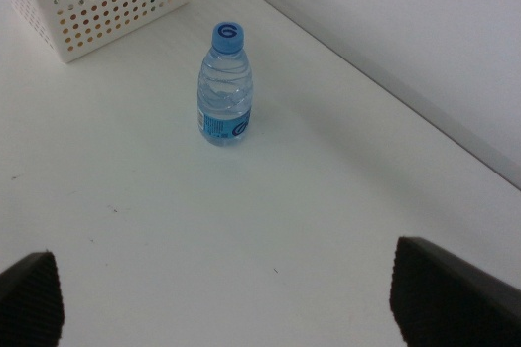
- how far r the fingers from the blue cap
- 14.6 in
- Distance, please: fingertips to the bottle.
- 15.5 in
